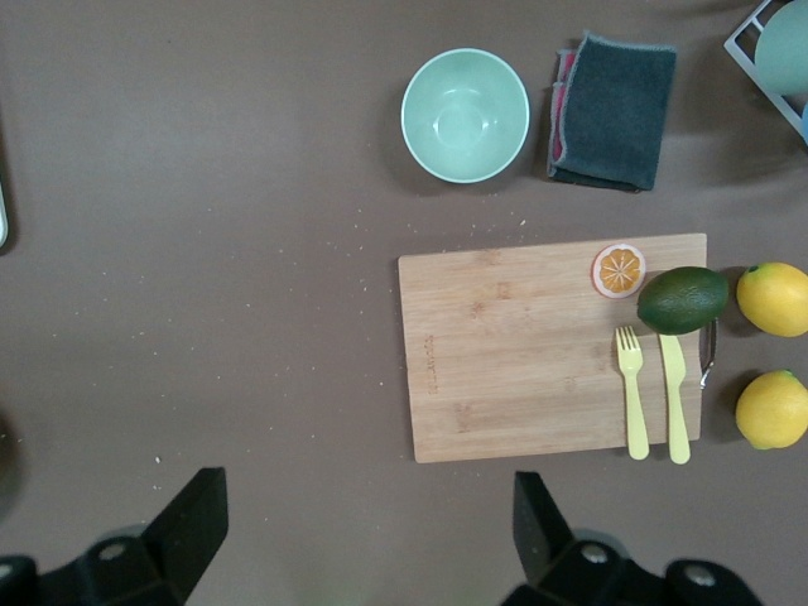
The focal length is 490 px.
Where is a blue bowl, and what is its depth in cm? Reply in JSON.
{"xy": [463, 107], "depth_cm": 48.8}
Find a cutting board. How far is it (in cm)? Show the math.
Position in the image: (514, 375)
Opposite edges: (551, 245), (567, 450)
Apparent size = √((567 - 551)² + (450 - 245)²) = 206 px
Real size ≈ 23.6 cm
Distance = focal length × real size / apparent size = 490 × 23.6 / 206 = 56.1 cm
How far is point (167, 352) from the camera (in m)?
0.55
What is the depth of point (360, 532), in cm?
59.3
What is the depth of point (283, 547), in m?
0.60
